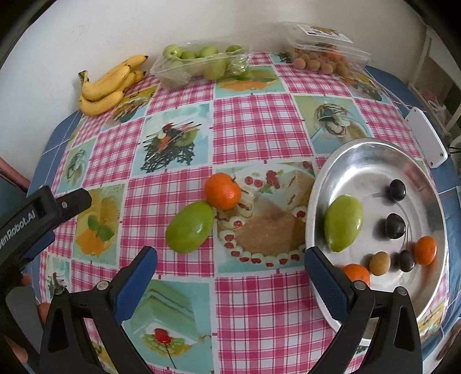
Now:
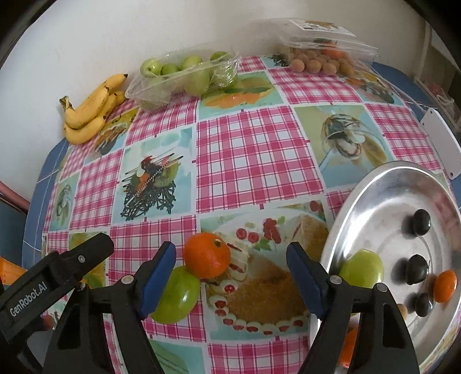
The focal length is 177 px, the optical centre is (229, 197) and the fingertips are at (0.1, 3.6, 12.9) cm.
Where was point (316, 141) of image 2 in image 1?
[309, 121]
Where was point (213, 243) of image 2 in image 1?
[229, 179]
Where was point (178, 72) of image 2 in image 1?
[198, 59]
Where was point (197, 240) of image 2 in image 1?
[215, 177]
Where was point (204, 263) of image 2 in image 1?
[220, 195]
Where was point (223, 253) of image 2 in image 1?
[236, 189]
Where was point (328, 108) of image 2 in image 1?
[322, 98]
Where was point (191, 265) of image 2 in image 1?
[209, 196]
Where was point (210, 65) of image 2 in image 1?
[227, 56]
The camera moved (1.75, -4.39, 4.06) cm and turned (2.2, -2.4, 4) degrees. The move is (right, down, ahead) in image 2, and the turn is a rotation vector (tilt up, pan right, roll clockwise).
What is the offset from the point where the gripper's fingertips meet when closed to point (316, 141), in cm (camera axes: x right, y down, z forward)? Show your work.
In image 1: (309, 121)
Lens distortion: too large to triangulate
Depth: about 16.8 cm
Right of the camera: about 9.4 cm
Down from the camera: about -6.0 cm
From the fingertips = (right, down, depth) - fingertips = (9.4, -6.0, 16.8) - (0.1, 3.6, 12.9) = (9.3, -9.6, 3.9) cm
If I closed now, would that point be between the fingertips? no
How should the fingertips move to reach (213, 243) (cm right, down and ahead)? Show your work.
In image 1: (229, 179)
Lens distortion: small
With the camera's turn undone = (229, 179) rotated by (-2.2, 2.4, -4) degrees = (235, 186)
Disparity in y = 186 - 243 = -57 px
Pixels from centre = 186 - 197 = -11 px
Depth = (focal length * move down - pixels from centre * move ahead) / disparity = (177 * (-4.39) - (-11) * 4.06) / (-57) = (-777.03 - (-44.66)) / (-57) = -732.37 / (-57) = 12.8 cm
Right of the camera = (x - centre x) * depth / focal length = (213 - 229) * 12.8 / 177 = -1.2 cm
Down from the camera = (y - centre y) * depth / focal length = (243 - 197) * 12.8 / 177 = 3.3 cm
From the fingertips = (right, down, depth) - fingertips = (-1.2, 3.3, 12.8) - (0.1, 3.6, 12.9) = (-1.3, -0.3, -0.1) cm
If I closed now, would that point be between the fingertips? yes
